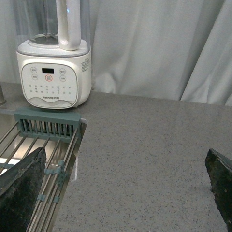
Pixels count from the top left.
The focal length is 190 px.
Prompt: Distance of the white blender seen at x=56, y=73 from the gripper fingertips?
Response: about 42.9 cm

